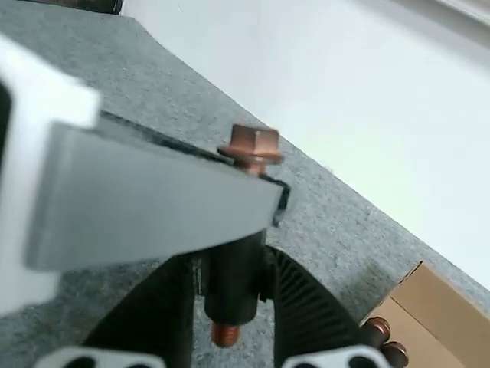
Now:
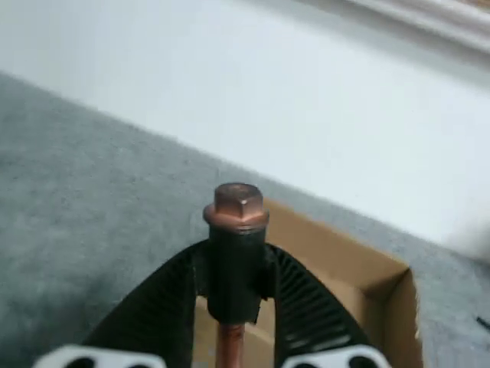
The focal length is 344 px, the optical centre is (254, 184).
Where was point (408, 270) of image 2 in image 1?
out of view
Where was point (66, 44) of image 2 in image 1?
[264, 65]
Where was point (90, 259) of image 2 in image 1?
hidden
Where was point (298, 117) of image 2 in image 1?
[478, 187]
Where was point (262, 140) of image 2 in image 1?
[426, 198]
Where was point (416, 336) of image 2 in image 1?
out of view
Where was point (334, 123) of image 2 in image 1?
out of view
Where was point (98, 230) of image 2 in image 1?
hidden
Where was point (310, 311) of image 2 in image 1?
on the gripper
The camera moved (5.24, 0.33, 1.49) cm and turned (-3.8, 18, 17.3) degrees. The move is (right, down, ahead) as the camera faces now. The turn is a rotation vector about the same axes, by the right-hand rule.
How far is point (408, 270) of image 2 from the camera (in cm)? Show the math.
Match in image 1: out of view, so can't triangulate
Estimated depth ≈ 30.9 cm
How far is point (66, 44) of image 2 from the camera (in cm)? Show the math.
Match in image 1: (264, 65)
Lens distortion: small
With the camera's turn undone = (264, 65) rotated by (3.8, -18, -17.3) degrees = (110, 51)
Shift in x = 110 - 66 = 44 px
Pixels from centre = 110 - 254 = -144 px
Depth = (focal length × move right - pixels from centre × move ahead) / shift = (344 × 5.24 - (-144) × 1.49) / 44 = (1802.56 - (-214.56)) / 44 = 2017.12 / 44 = 45.8 cm
